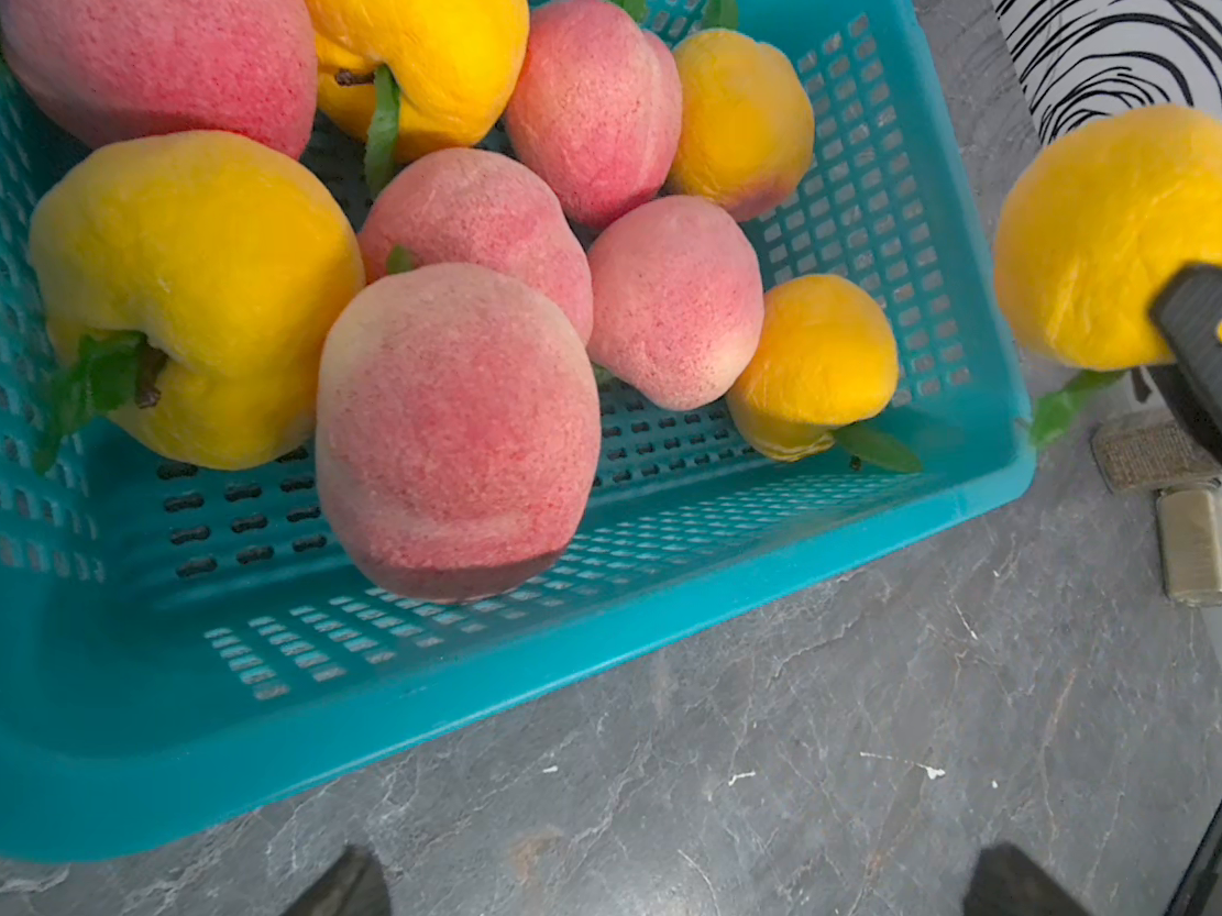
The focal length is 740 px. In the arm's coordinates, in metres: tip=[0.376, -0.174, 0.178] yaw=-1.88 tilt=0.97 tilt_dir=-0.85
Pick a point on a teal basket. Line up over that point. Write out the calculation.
Teal basket: pixel (12, 606)
Where the gripper would land: (339, 787)
Offset right in the image ≈ -0.079 m
Offset up in the image ≈ 0.036 m
Image right, in the arm's axes = (cos(yaw), sin(yaw)) = (cos(-1.88), sin(-1.88)) = (-0.304, -0.953)
Image up, in the arm's axes = (-sin(yaw), cos(yaw)) = (0.953, -0.304)
Move = offset right · image right + offset up · image up = -0.079 · (-0.304, -0.953) + 0.036 · (0.953, -0.304) = (0.058, 0.064) m
Target = tip + move = (0.376, -0.174) + (0.058, 0.064) = (0.434, -0.110) m
Distance to move = √(0.058² + 0.064²) = 0.086 m
Lined up before the move (within 0.02 m)? 0.086 ≥ 0.02, so no
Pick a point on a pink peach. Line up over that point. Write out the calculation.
Pink peach: pixel (672, 263)
Where the gripper would land: (339, 787)
Offset right in the image ≈ 0.072 m
Offset up in the image ≈ 0.162 m
Image right, in the arm's axes = (cos(yaw), sin(yaw)) = (cos(-1.88), sin(-1.88)) = (-0.304, -0.953)
Image up, in the arm's axes = (-sin(yaw), cos(yaw)) = (0.953, -0.304)
Move = offset right · image right + offset up · image up = 0.072 · (-0.304, -0.953) + 0.162 · (0.953, -0.304) = (0.132, -0.118) m
Target = tip + move = (0.376, -0.174) + (0.132, -0.118) = (0.508, -0.292) m
Distance to move = √(0.132² + (-0.118)²) = 0.177 m
Lined up before the move (within 0.02 m)? 0.177 ≥ 0.02, so no
